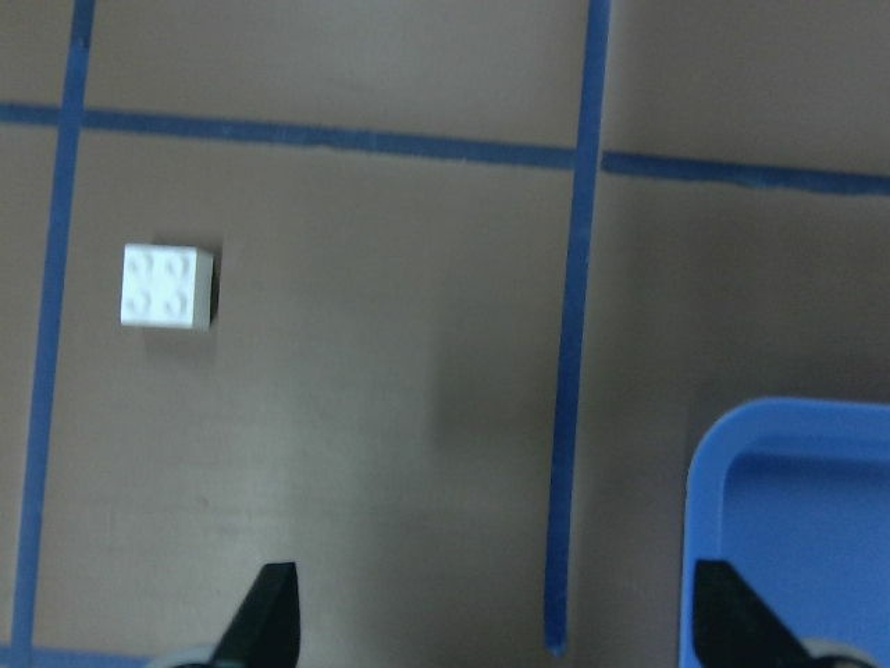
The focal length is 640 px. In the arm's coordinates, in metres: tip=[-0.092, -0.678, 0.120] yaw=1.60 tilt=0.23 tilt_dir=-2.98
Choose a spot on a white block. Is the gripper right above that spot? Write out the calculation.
White block: pixel (164, 292)
Where the gripper would land: (489, 498)
Gap right in the picture ≈ -0.144 m
Gap up in the picture ≈ 0.094 m
Picture right, in the arm's axes = (cos(yaw), sin(yaw)) = (cos(1.60), sin(1.60)) = (-0.029, 1.000)
Picture up, in the arm's axes = (-sin(yaw), cos(yaw)) = (-1.000, -0.029)
Move = gap right × picture right + gap up × picture up = -0.144 × (-0.029, 1.000) + 0.094 × (-1.000, -0.029) = (-0.090, -0.147) m
Target = tip + move = (-0.092, -0.678) + (-0.090, -0.147) = (-0.182, -0.825) m
Length of the move = √((-0.090)² + (-0.147)²) = 0.172 m
Lined up (within 0.02 m)? 0.172 ≥ 0.02, so no
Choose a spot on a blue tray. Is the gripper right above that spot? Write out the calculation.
Blue tray: pixel (789, 476)
Where the gripper would land: (489, 498)
Gap right in the picture ≈ 0.130 m
Gap up in the picture ≈ 0.007 m
Picture right, in the arm's axes = (cos(yaw), sin(yaw)) = (cos(1.60), sin(1.60)) = (-0.029, 1.000)
Picture up, in the arm's axes = (-sin(yaw), cos(yaw)) = (-1.000, -0.029)
Move = gap right × picture right + gap up × picture up = 0.130 × (-0.029, 1.000) + 0.007 × (-1.000, -0.029) = (-0.011, 0.130) m
Target = tip + move = (-0.092, -0.678) + (-0.011, 0.130) = (-0.103, -0.548) m
Length of the move = √((-0.011)² + 0.130²) = 0.130 m
Lined up (within 0.02 m)? 0.130 ≥ 0.02, so no
